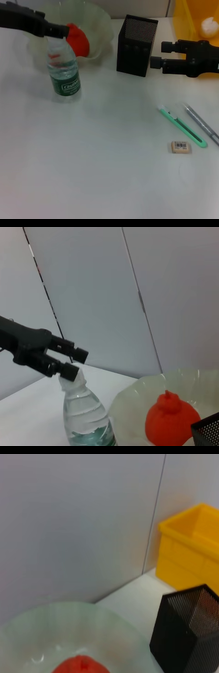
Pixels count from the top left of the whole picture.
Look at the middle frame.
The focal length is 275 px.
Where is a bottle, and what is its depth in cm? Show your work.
Pixel: (84, 418)
Endpoints: (63, 417), (103, 405)
Size in the image = √((103 − 63)² + (417 − 405)²) = 42 px
Physical size ≈ 5.3 cm
Distance = focal length × physical size ÷ size in the image = 275 × 5.3 ÷ 42 = 34.7 cm
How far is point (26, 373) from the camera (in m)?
0.922
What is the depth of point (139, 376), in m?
0.689
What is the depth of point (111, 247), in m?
0.580
